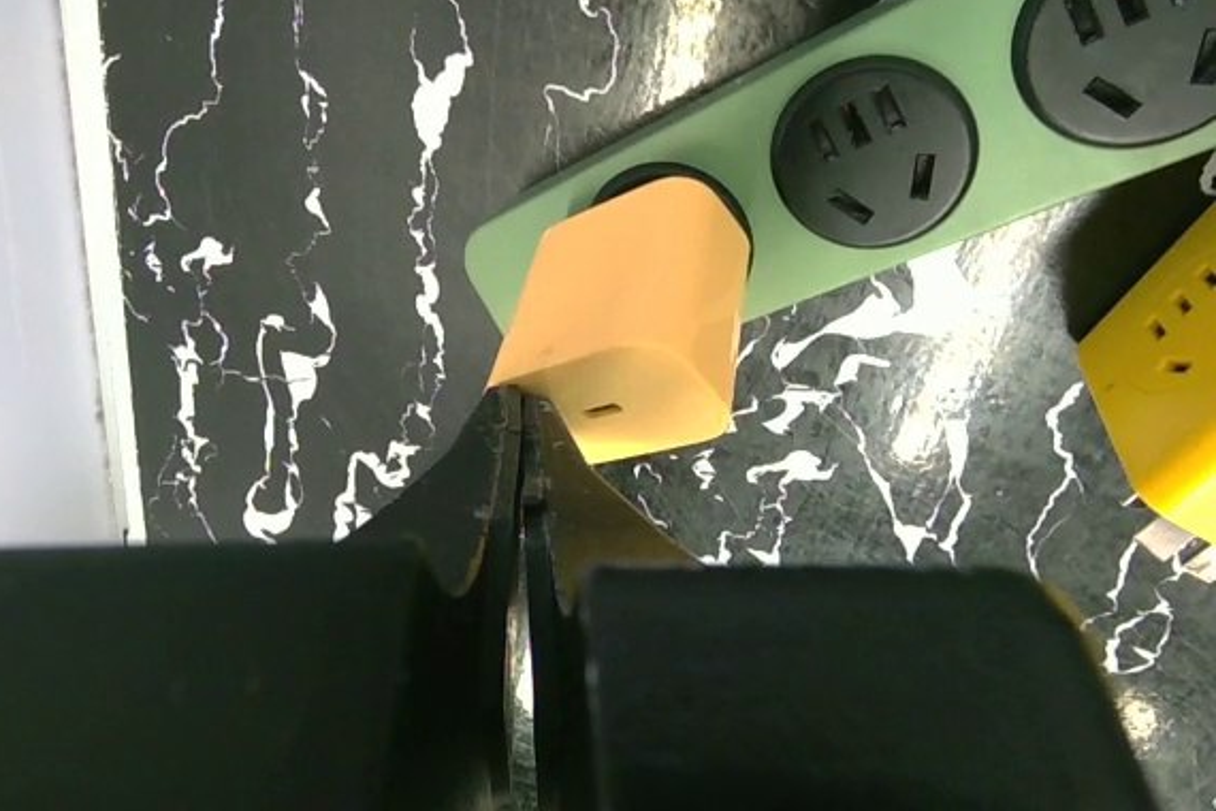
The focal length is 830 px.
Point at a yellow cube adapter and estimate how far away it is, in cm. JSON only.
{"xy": [626, 325], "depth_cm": 13.4}
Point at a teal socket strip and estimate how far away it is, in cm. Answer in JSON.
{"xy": [952, 22], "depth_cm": 14.3}
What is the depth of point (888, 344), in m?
0.201
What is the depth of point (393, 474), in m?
0.278
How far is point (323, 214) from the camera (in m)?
0.244
